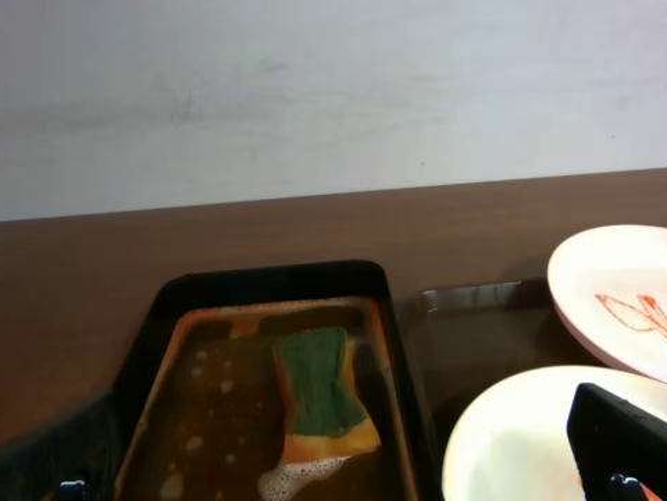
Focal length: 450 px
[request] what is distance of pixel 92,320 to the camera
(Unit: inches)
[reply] approx. 16.5 inches
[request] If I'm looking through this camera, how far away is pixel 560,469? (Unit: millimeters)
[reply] approx. 248 millimeters
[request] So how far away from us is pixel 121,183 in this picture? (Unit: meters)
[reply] approx. 0.614 meters
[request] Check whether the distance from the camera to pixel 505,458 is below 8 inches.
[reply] no
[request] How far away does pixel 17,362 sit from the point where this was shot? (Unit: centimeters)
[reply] approx. 37.5 centimeters
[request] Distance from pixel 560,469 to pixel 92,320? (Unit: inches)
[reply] approx. 15.5 inches
